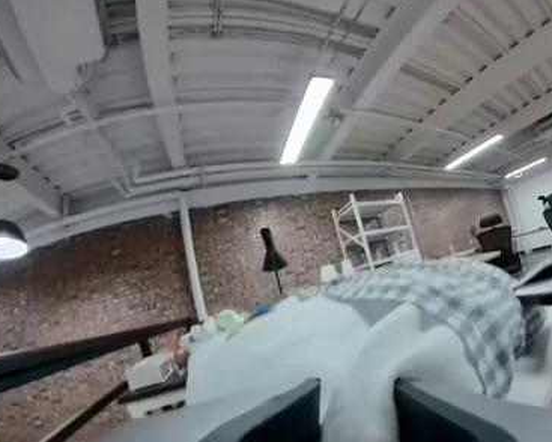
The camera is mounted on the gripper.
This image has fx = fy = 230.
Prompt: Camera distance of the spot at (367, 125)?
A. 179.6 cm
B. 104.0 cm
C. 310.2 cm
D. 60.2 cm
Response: C.

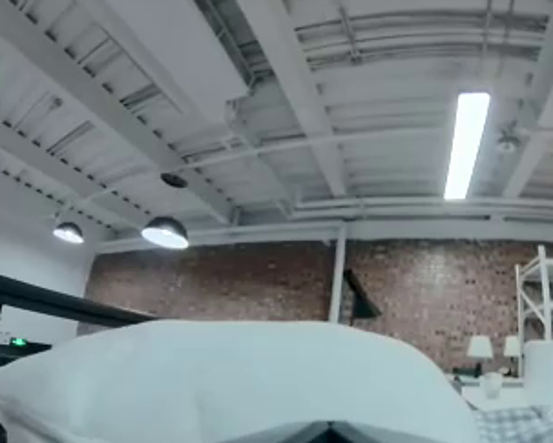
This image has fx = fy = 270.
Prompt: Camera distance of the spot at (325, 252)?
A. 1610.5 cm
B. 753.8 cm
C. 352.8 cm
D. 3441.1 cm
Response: C.

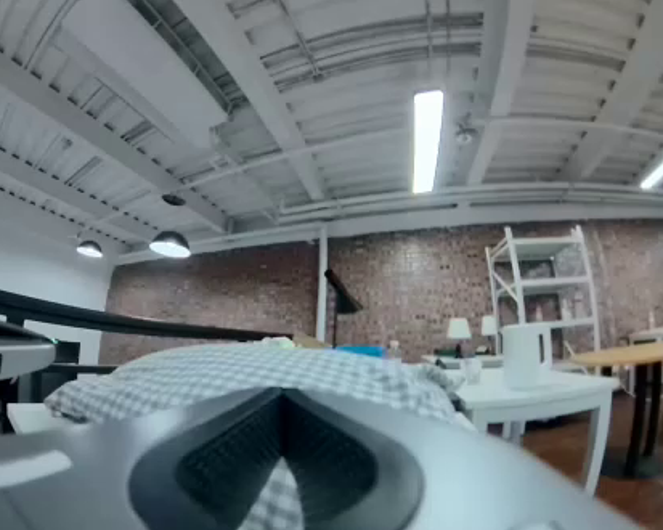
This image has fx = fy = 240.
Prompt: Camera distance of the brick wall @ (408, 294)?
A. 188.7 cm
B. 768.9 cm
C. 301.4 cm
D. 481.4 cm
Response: C.

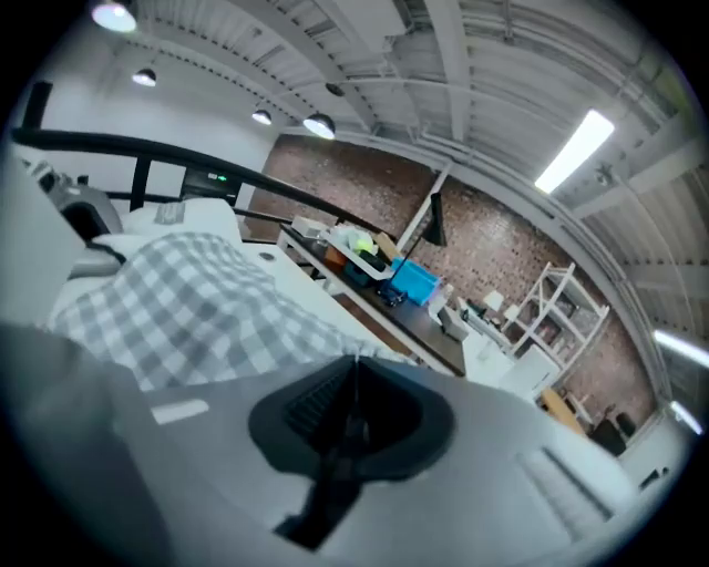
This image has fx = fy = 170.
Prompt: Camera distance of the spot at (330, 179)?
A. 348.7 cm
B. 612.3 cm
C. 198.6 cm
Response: A.

